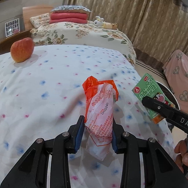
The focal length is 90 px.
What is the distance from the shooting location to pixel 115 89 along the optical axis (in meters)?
0.14

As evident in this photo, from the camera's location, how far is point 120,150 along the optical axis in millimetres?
63

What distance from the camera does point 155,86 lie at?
0.427 ft

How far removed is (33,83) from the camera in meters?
0.17

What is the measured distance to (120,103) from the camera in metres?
0.18

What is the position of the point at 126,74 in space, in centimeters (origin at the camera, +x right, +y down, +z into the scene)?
(10.0, -6.0, 25.7)

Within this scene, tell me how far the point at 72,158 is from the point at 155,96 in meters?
0.17

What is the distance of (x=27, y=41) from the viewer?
0.18m

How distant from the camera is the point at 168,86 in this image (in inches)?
54.81

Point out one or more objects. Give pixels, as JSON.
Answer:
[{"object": "apple", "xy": [22, 50]}]

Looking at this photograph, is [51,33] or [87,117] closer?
[87,117]

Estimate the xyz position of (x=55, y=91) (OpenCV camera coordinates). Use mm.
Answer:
(-76, -6, 166)

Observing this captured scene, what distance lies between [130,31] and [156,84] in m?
1.96

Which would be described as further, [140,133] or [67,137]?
[140,133]

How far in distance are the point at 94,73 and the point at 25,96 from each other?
171 mm

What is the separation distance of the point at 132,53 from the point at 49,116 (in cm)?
92.4

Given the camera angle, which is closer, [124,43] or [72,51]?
[72,51]

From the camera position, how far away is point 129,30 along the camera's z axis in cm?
140.8
